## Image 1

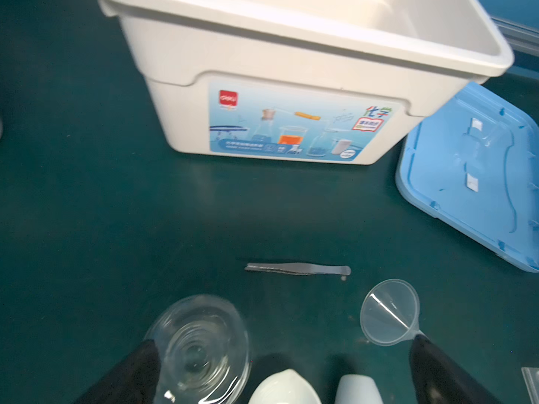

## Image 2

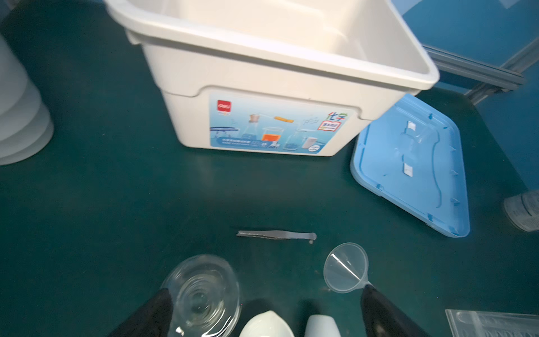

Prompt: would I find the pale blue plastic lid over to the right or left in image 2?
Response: right

